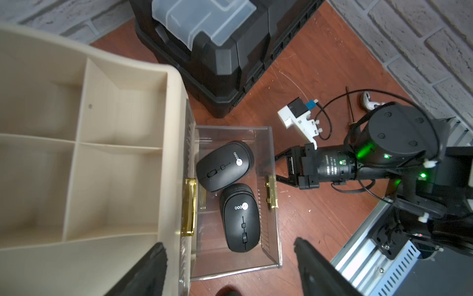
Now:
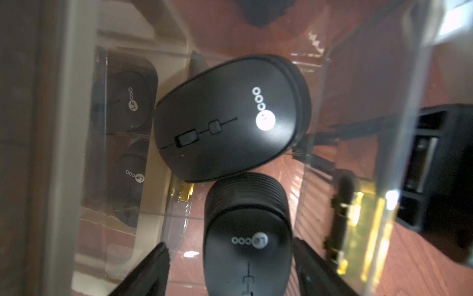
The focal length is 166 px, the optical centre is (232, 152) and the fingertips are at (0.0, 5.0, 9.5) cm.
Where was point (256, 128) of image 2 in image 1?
[236, 165]
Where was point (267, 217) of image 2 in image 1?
[246, 196]
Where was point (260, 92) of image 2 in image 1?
[236, 153]
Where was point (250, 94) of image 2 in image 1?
[233, 154]
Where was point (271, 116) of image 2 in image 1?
[240, 160]
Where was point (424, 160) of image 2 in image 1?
[291, 164]
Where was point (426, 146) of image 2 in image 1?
[290, 159]
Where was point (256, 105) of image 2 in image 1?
[235, 158]
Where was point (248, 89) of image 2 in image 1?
[232, 153]
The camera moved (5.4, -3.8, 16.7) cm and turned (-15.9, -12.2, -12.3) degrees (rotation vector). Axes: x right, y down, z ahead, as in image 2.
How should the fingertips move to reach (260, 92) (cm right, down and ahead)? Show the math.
In image 1: (236, 153)
Lens distortion: small, but non-square pixels can throw off triangulation
Estimated depth ≈ 8.9 cm
Right of the camera ≈ 1.5 cm
Down from the camera ≈ -3.0 cm
Offset = (right, down, depth) - fingertips = (1.5, -3.0, 8.9) - (0.0, 5.0, 9.5) = (1.5, -8.0, -0.6) cm
Between the fingers? no
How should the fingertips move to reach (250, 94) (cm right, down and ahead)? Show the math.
In image 1: (233, 154)
Lens distortion: small
With the camera's turn undone = (233, 154) rotated by (15.9, 12.2, 12.3) degrees = (274, 111)
Disparity in x = 274 - 250 = 24 px
Pixels from centre = 274 - 232 = 42 px
Depth = (focal length × move right - pixels from centre × move ahead) / disparity = (166 × 5.4 - 42 × 16.7) / 24 = (896.4 - 701.4) / 24 = 195 / 24 = 8.1 cm
Right of the camera ≈ 0.9 cm
Down from the camera ≈ -2.6 cm
Offset = (right, down, depth) - fingertips = (0.9, -2.6, 8.1) - (0.0, 5.0, 9.5) = (0.9, -7.6, -1.4) cm
Between the fingers? no
